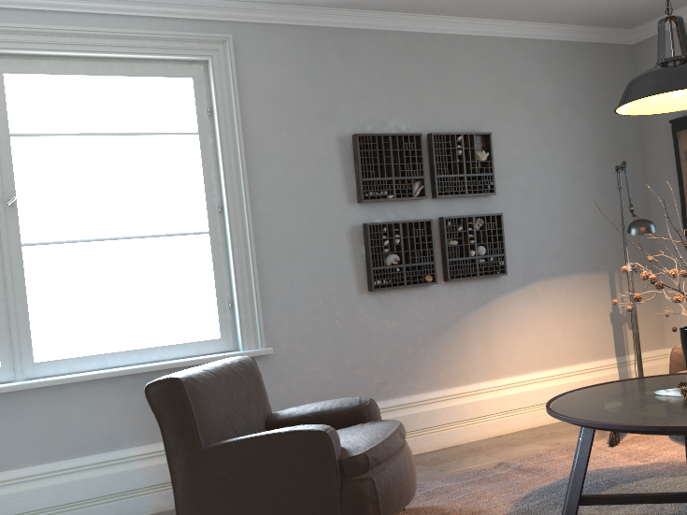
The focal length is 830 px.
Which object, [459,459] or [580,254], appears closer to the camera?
[459,459]

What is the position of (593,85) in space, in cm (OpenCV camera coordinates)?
(181, -125, 597)

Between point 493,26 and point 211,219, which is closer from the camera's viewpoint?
point 211,219

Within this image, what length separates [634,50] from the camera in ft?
20.2

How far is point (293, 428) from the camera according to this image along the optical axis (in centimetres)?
320

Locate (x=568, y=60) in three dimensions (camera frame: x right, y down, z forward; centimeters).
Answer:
(161, -141, 589)

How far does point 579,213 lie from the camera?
5.83 metres

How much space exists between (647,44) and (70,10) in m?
4.01

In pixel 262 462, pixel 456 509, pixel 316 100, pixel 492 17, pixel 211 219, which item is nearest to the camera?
pixel 262 462

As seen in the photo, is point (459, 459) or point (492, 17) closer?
point (459, 459)

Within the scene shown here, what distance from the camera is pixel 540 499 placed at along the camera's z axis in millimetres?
3678

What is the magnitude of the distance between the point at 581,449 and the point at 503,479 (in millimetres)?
845

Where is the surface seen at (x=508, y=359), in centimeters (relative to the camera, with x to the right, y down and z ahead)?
(110, 68, 546)

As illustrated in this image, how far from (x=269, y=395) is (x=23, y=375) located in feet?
4.26

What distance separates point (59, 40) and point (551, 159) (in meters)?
3.25

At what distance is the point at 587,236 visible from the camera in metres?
5.84

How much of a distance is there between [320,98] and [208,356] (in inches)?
65.9

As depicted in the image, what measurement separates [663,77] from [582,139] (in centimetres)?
284

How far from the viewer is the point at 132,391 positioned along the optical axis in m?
4.40

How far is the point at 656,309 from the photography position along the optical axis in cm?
608

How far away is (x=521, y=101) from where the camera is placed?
567 cm

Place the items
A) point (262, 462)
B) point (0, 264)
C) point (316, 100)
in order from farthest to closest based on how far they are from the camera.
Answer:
point (316, 100) > point (0, 264) > point (262, 462)

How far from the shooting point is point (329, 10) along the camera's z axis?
5.01 m
